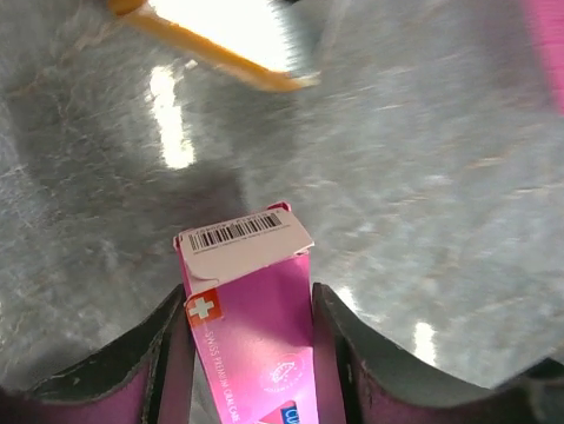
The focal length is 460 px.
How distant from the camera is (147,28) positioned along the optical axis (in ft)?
0.411

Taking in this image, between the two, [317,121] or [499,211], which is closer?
[317,121]

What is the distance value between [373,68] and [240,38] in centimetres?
8.4

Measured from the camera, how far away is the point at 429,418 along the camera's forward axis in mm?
45

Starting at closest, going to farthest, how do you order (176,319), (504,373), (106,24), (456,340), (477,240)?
1. (176,319)
2. (106,24)
3. (477,240)
4. (456,340)
5. (504,373)

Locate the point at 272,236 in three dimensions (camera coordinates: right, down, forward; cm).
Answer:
(-0.3, 0.7, 13.3)

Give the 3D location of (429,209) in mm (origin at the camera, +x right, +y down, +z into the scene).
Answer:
(70, -1, 222)

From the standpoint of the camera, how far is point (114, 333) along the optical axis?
0.163 m

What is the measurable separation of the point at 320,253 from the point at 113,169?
9.4 centimetres

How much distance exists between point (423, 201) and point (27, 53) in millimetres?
170

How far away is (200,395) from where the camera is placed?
192 millimetres

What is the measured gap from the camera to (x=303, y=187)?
0.184 metres

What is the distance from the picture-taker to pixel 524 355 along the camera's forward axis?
0.316 metres

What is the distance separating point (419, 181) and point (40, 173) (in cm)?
15.6

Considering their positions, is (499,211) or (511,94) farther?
(499,211)

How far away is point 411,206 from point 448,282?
0.059 meters

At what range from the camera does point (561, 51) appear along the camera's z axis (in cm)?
21.5

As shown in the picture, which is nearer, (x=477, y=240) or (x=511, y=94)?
(x=511, y=94)

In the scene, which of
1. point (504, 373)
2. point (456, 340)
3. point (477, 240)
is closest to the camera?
point (477, 240)

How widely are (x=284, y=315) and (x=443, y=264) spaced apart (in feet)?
0.450

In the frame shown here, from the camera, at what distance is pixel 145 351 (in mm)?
88

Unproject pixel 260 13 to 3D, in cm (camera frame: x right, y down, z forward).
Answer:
(-0.5, -4.7, 11.2)

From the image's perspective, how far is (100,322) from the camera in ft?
0.522
